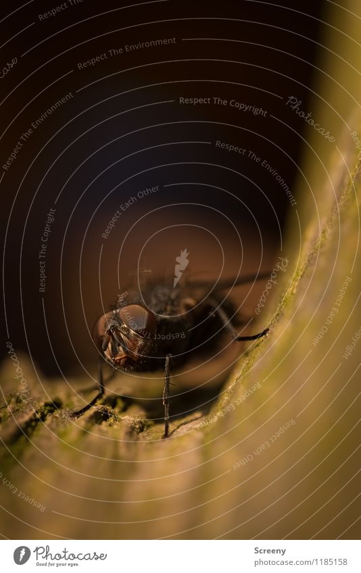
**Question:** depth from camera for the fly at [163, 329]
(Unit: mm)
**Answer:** 32 mm

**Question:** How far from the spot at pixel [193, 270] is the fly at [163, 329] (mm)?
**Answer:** 3 mm

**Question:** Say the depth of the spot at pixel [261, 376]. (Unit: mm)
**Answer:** 31 mm

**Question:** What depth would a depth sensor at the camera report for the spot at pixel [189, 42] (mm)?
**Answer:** 32 mm

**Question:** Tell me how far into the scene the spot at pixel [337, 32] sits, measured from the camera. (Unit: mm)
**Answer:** 31 mm

